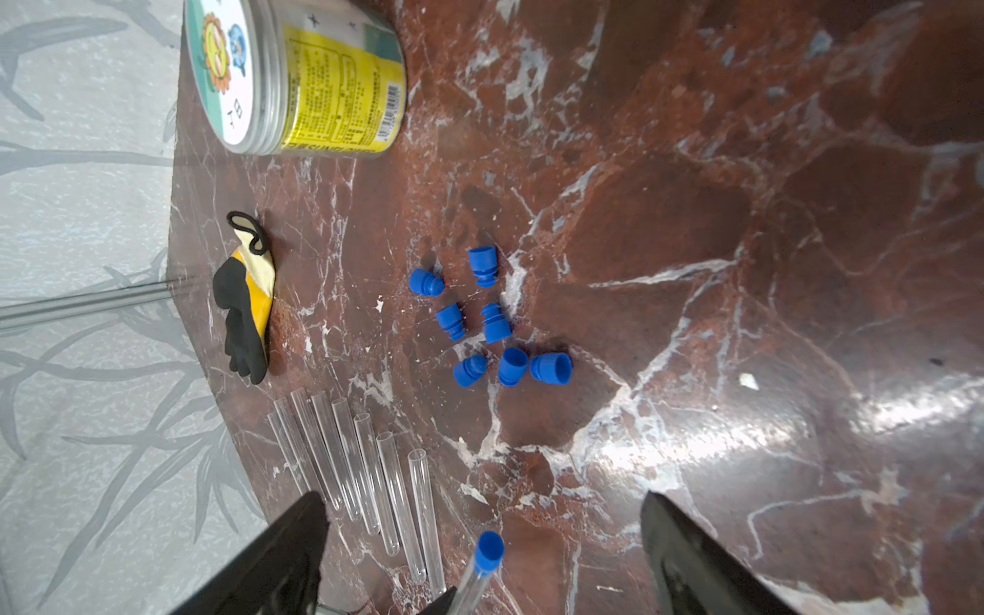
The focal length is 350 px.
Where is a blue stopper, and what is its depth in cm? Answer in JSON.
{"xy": [551, 368], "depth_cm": 17.9}
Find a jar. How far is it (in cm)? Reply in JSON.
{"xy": [295, 65], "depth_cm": 16.4}
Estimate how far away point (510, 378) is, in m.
0.202
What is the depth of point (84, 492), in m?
0.633
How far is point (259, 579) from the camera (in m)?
0.068
